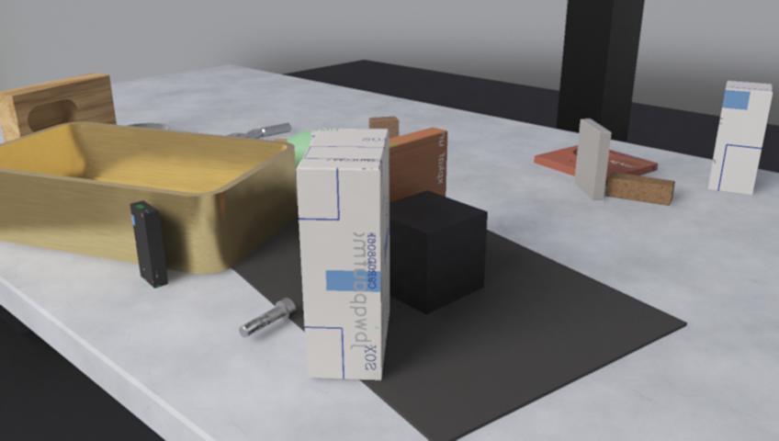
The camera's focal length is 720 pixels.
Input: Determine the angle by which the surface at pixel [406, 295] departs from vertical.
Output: 0 degrees
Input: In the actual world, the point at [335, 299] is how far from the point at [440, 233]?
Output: 102 millimeters
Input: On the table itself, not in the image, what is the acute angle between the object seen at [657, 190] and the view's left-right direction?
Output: 27 degrees
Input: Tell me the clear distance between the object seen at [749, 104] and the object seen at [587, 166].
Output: 113 millimeters
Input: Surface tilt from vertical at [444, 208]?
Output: 90 degrees
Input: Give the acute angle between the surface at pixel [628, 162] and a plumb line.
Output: 90 degrees
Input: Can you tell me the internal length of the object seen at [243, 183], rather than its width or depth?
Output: 237 millimeters
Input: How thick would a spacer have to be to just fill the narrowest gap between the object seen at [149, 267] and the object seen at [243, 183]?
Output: 5 millimeters
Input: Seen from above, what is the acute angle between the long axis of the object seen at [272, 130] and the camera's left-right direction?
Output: 40 degrees
